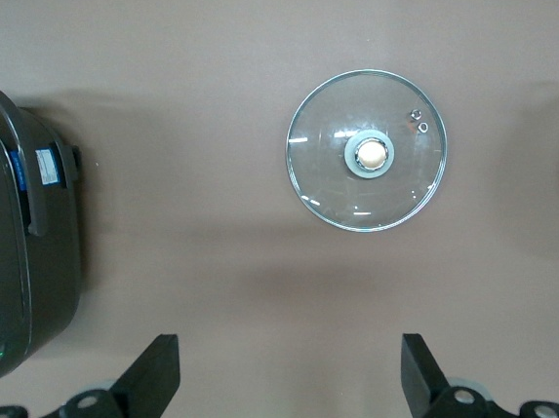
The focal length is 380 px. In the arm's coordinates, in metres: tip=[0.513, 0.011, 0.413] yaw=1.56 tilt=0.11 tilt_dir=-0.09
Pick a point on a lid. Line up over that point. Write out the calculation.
Lid: at (367, 139)
Where the gripper would land: (310, 186)
Gap right in the picture ≈ 0.079 m
Gap up in the picture ≈ 0.071 m
Picture right, in the arm's axes = (cos(yaw), sin(yaw)) = (cos(1.56), sin(1.56)) = (0.011, 1.000)
Picture up, in the arm's axes = (-sin(yaw), cos(yaw)) = (-1.000, 0.011)
Move = gap right * picture right + gap up * picture up = 0.079 * (0.011, 1.000) + 0.071 * (-1.000, 0.011) = (-0.070, 0.080) m
New position = tip + move = (0.513, 0.011) + (-0.070, 0.080) = (0.443, 0.091) m
Length of the move = sqrt((-0.070)^2 + 0.080^2) = 0.106 m
Lined up to begin with (within 0.02 m)? 0.106 >= 0.02, so no
